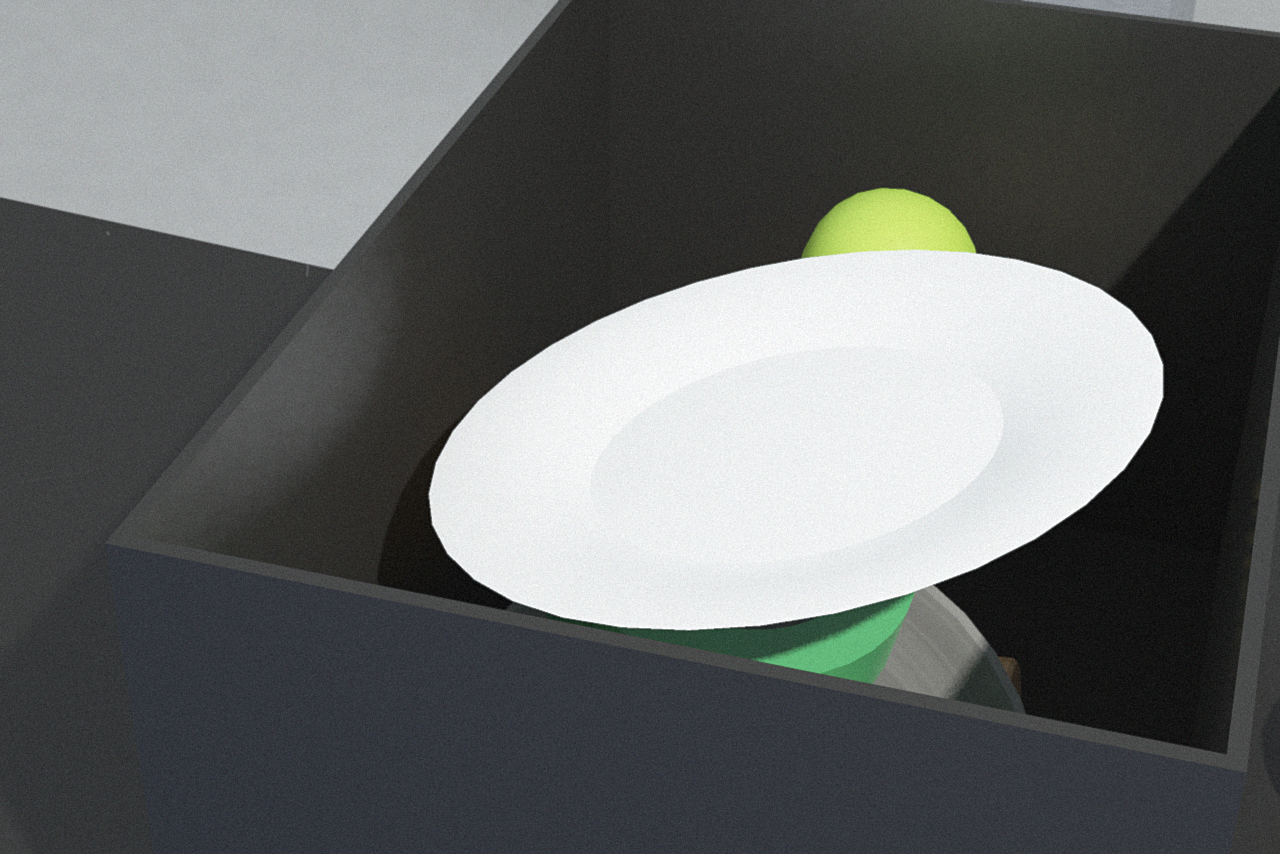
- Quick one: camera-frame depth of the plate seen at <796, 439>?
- about 64.4 cm
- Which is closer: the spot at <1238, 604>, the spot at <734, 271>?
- the spot at <1238, 604>
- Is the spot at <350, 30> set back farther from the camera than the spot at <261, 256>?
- yes
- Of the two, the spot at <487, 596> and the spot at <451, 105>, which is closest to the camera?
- the spot at <487, 596>
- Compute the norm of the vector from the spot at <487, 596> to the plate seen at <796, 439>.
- about 19.9 cm
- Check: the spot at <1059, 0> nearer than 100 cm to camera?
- no
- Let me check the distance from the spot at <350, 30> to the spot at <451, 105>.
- about 30.1 cm
